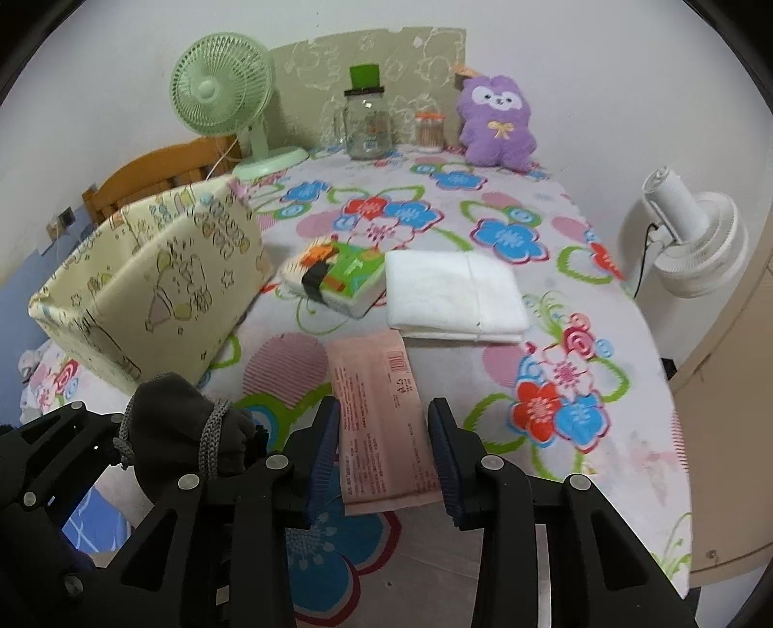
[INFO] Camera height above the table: 146 millimeters
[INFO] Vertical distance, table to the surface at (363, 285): 22 millimeters
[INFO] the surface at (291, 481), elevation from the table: 67 millimeters
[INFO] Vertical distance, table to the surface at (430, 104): 94 millimeters
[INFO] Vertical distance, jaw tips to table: 26 millimeters
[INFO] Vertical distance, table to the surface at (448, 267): 33 millimeters
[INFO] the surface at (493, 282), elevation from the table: 29 millimeters
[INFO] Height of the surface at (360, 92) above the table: 132 millimeters
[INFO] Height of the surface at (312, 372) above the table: 0 millimeters
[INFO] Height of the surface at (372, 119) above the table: 78 millimeters
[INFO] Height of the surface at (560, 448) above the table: 0 millimeters
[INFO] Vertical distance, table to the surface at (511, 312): 21 millimeters
